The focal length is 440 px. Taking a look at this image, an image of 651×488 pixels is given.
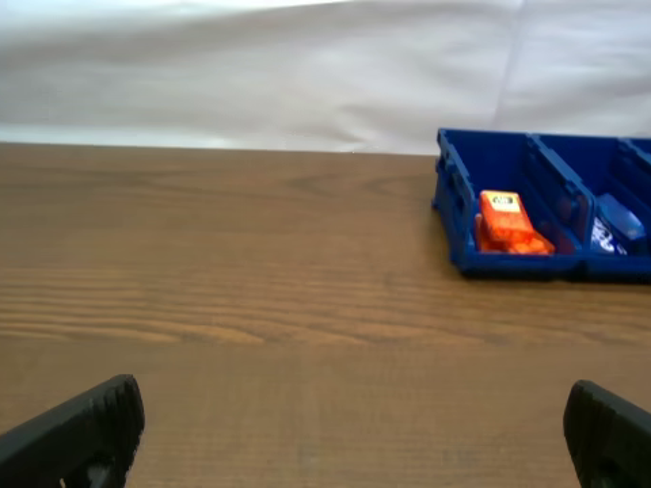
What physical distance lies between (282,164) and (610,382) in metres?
0.418

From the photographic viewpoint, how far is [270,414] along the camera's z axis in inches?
10.46

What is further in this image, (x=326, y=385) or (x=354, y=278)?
(x=354, y=278)

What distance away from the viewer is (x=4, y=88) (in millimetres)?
566

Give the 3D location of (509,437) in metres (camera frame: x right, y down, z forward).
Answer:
(0.109, 0.114, 0.254)

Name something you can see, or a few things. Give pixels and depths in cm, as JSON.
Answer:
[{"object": "white wall", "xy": [220, 68], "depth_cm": 53.9}]

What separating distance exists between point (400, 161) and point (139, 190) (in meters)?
0.322

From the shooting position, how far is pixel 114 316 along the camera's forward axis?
0.333 meters

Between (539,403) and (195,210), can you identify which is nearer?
(539,403)

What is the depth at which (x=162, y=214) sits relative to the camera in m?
0.455

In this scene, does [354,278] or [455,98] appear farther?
[455,98]

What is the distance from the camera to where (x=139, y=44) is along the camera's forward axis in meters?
0.528

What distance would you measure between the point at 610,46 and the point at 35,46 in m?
0.687

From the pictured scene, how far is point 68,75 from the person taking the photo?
55.3 centimetres

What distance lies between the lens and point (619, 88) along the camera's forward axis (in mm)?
533

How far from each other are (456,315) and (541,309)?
72 millimetres

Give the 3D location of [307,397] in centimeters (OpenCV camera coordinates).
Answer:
(-1.1, 9.7, 27.6)

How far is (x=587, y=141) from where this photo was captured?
44.9 cm
